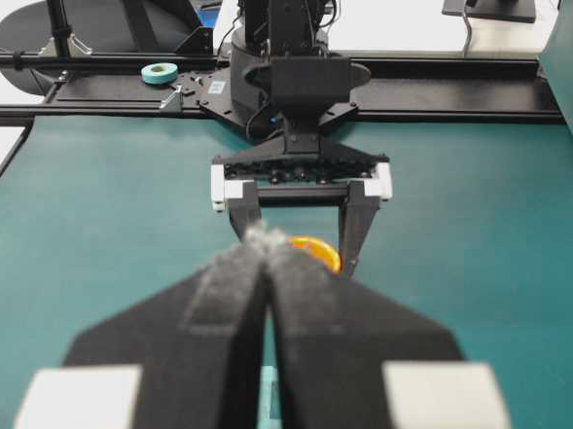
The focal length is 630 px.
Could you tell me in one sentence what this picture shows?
A blurry gripper in the foreground reaches over a teal work surface towards a dark robot arm with an orange ring by its fingers, with black rails along the back.

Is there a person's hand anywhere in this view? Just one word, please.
No

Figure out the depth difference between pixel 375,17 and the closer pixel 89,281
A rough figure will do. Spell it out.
twenty-nine inches

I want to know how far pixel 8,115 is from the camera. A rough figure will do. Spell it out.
thirty-four inches

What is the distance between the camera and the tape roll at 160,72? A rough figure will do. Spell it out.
thirty-eight inches

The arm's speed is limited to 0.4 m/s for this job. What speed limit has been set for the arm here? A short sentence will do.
The arm's speed limit is 0.4 m/s.

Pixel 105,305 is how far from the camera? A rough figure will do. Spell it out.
twenty-one inches

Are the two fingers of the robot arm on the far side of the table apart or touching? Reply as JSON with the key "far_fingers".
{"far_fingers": "apart"}

